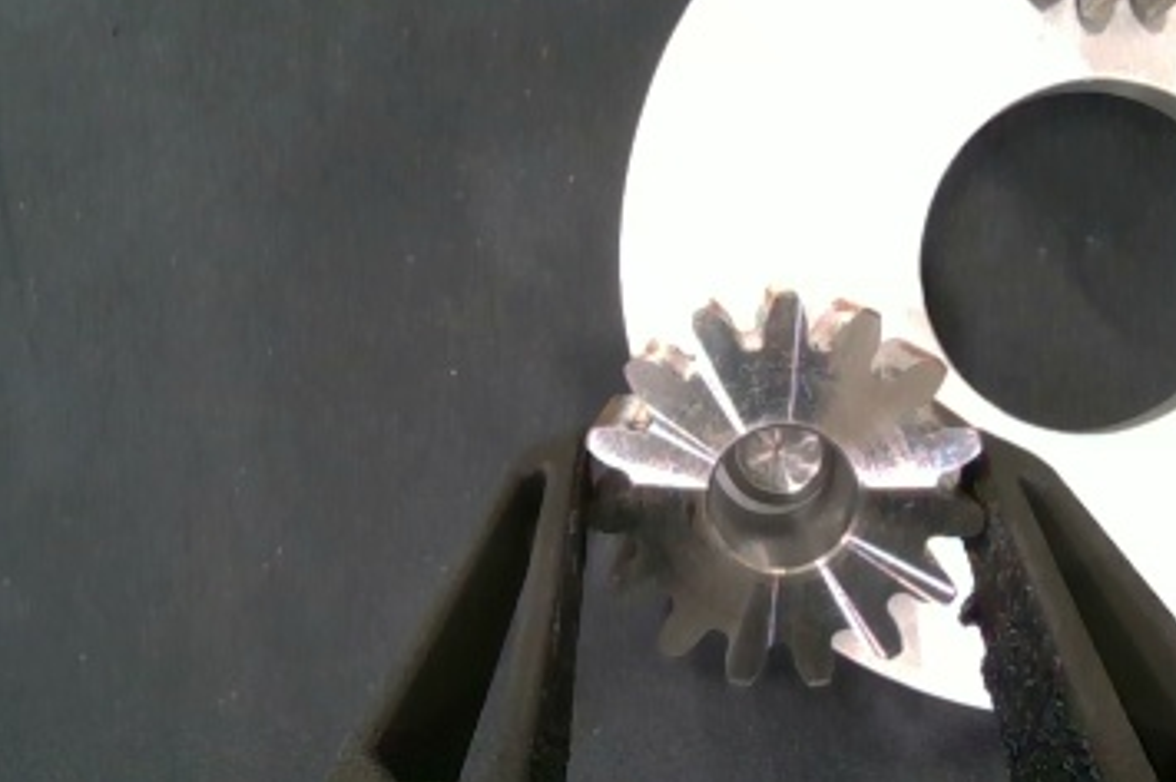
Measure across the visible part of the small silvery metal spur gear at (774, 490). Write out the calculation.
Physical size ≈ 3.8 cm
Endpoints: (622, 550), (949, 422)
Size in the image = √((949 − 622)² + (550 − 422)²) = 351 px
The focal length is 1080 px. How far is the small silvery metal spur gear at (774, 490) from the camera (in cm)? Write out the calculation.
Distance from the camera = focal length × physical size / size in the image = 1080 × 3.8 / 351 = 11.7 cm
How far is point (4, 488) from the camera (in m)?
0.172
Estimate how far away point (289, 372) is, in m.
0.168
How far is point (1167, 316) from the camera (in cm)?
16.3
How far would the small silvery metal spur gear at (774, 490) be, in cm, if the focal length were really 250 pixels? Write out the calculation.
Distance from the camera = focal length × physical size / size in the image = 250 × 3.8 / 351 = 2.7 cm
